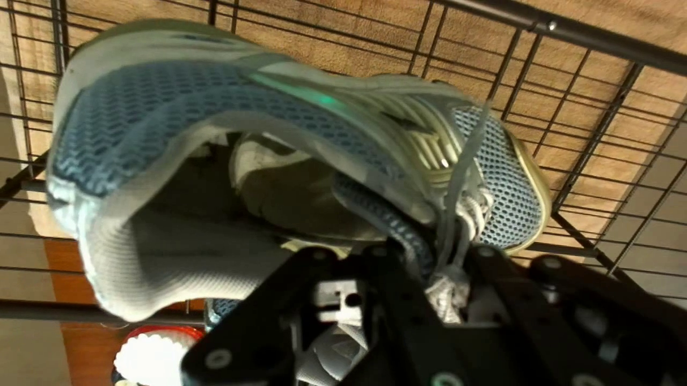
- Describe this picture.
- A black gripper is up against a worn white and blue sneaker on a black wire rack, with other items partly visible below.
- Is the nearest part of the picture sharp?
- No, the dark gripper in the foreground is somewhat blurry.
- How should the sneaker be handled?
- Grip it firmly and keep the laces from snagging on the wires.
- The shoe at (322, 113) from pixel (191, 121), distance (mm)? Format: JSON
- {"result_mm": 44}
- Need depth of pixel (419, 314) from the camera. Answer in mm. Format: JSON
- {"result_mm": 91}
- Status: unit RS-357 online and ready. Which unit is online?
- The unit online is RS-357.
